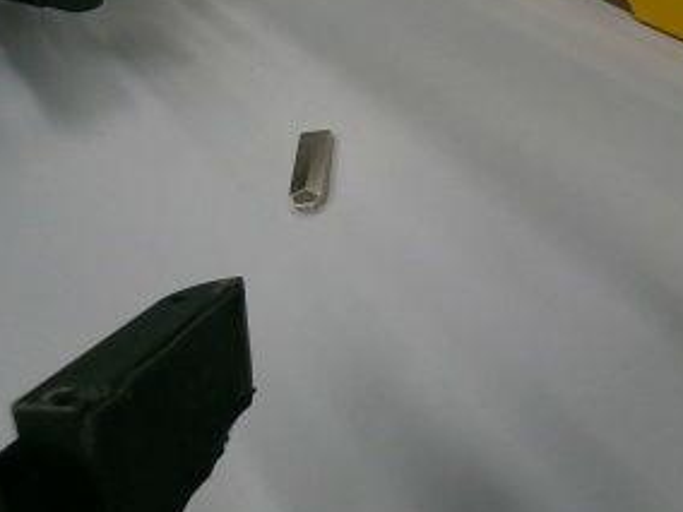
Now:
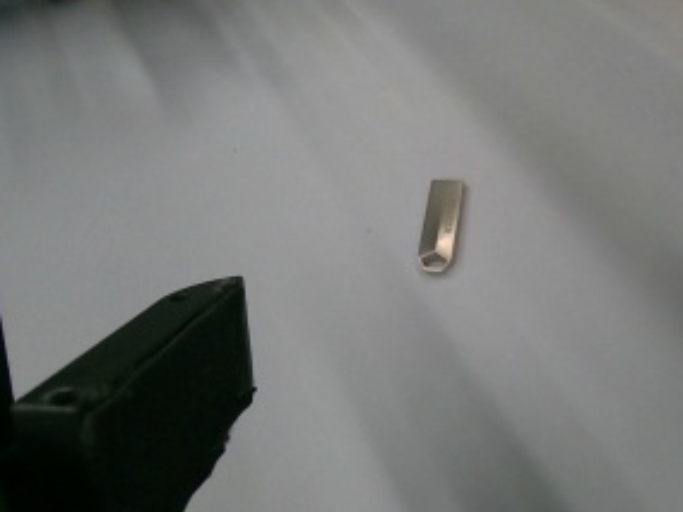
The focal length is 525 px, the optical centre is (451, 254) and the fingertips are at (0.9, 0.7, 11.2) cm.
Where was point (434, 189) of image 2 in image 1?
[303, 141]
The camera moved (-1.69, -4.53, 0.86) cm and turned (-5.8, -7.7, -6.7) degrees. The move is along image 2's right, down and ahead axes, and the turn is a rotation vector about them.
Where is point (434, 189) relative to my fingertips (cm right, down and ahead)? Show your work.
Match in image 1: (303, 141)
Lens distortion: small
With the camera's turn undone = (303, 141) rotated by (5.8, 7.7, 6.7) degrees = (391, 75)
Parallax in y = 75 - 189 = -114 px
Pixels from centre = 75 - 254 = -179 px
Depth = (focal length * move down - pixels from centre * move ahead) / parallax = (525 * (-4.53) - (-179) * 0.86) / (-114) = (-2378.25 - (-153.94)) / (-114) = -2224.31 / (-114) = 19.5 cm
Right of the camera = (x - centre x) * depth / focal length = (434 - 451) * 19.5 / 525 = -0.6 cm
Down from the camera = (y - centre y) * depth / focal length = (189 - 254) * 19.5 / 525 = -2.4 cm
Offset = (right, down, depth) - fingertips = (-0.6, -2.4, 19.5) - (0.9, 0.7, 11.2) = (-1.5, -3.1, 8.3) cm
Between the fingers? no
